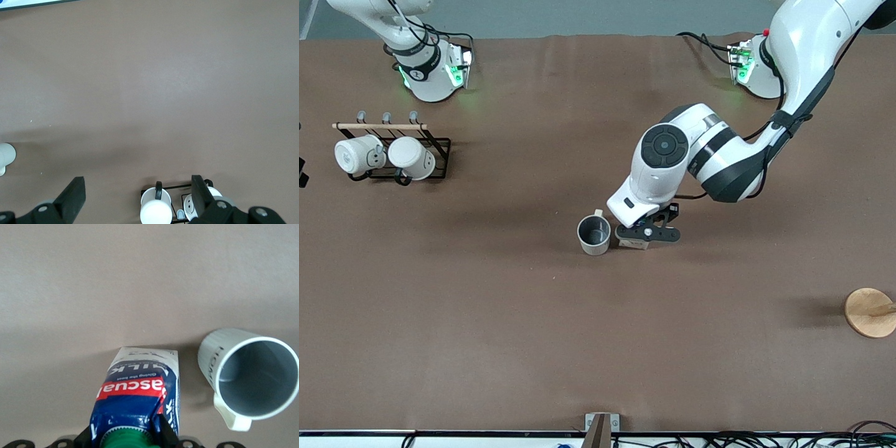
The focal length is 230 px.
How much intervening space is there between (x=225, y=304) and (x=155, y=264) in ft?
0.340

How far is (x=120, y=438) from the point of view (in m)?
0.119

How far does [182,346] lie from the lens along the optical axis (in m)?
0.314

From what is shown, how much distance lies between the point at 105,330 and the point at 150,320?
0.060 meters

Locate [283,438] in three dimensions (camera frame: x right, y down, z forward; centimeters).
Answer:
(19.7, 15.1, 33.8)

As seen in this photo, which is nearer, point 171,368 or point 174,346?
point 171,368

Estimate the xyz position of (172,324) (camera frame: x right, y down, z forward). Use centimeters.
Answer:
(3.0, -1.6, 30.9)

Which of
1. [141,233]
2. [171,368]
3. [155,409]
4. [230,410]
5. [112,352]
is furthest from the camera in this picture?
[112,352]

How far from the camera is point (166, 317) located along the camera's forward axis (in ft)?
1.008

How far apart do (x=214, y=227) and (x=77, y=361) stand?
0.245 meters

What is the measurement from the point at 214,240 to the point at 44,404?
1.034 ft

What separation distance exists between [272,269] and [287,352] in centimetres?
13.2

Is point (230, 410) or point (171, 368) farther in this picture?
point (230, 410)

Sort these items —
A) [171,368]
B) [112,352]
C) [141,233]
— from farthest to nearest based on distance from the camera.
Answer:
[112,352], [141,233], [171,368]

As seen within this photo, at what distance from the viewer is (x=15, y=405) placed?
0.324m

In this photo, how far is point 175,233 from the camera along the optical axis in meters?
0.291

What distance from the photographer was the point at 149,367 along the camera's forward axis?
0.181 meters

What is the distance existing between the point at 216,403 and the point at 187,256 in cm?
19.2

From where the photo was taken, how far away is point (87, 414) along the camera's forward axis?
1.074 feet

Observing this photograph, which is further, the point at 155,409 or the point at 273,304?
the point at 273,304

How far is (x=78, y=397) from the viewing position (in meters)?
0.323

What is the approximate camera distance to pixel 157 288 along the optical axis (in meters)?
0.301

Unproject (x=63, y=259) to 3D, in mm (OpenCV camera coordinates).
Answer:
(-107, -96, 294)
